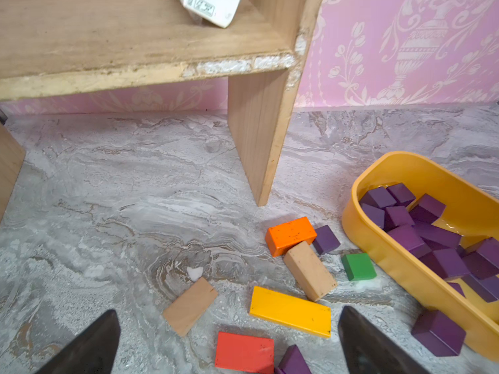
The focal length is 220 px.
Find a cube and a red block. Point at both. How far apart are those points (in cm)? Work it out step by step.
Cube: at (437, 331), depth: about 23.6 cm
Red block: at (244, 353), depth: about 23.1 cm
Offset across the image: about 20.5 cm
Depth offset = 23.6 - 23.1 = 0.5 cm
Straight-line distance = sqrt(offset across the image^2 + depth offset^2) = sqrt(20.5^2 + 0.5^2) = 20.5 cm
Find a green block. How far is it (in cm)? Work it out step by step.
Pixel: (357, 263)
Edges: (346, 271), (371, 262)
Size in pixels = sqrt((371 - 346)^2 + (271 - 262)^2) = 27 px
Physical size: about 3.5 cm
Distance from the camera = focal length * physical size / size in pixels = 220 * 3.5 / 27 = 28.5 cm
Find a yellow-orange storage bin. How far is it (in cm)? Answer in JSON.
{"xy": [483, 220], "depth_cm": 30.3}
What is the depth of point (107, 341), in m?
0.086
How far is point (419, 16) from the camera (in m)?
0.406
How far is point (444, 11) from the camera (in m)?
0.402
